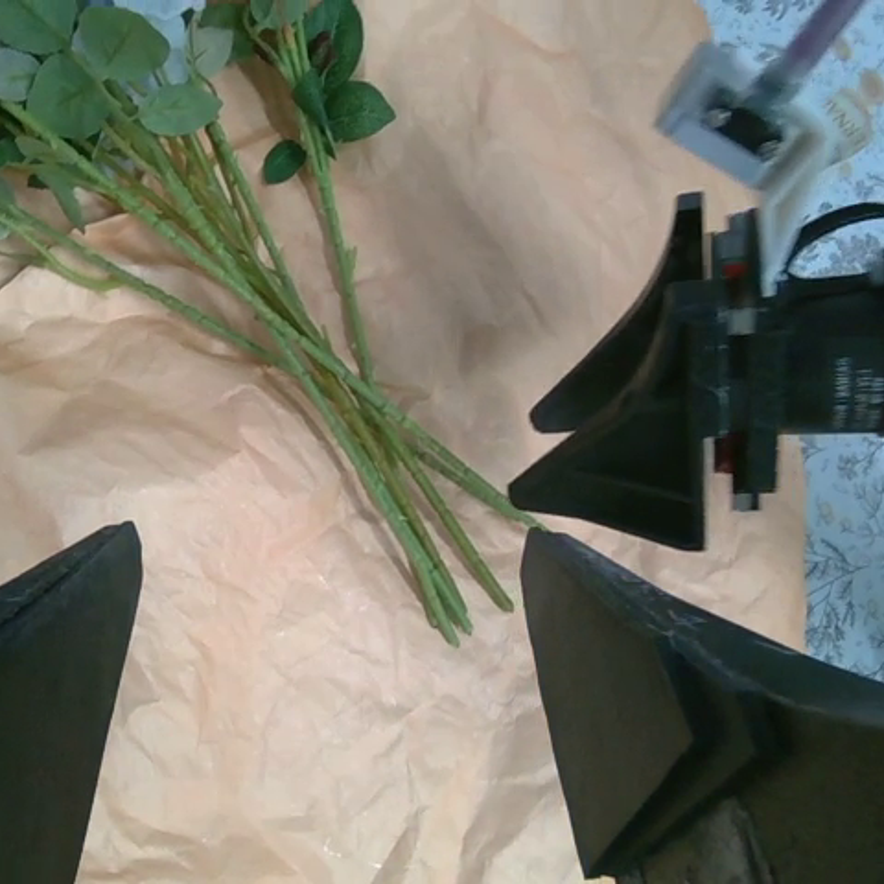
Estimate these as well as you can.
(1) Is the paper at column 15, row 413 within a radius of 0.093 m around the gripper fingertips? Return a boolean.
Solution: false
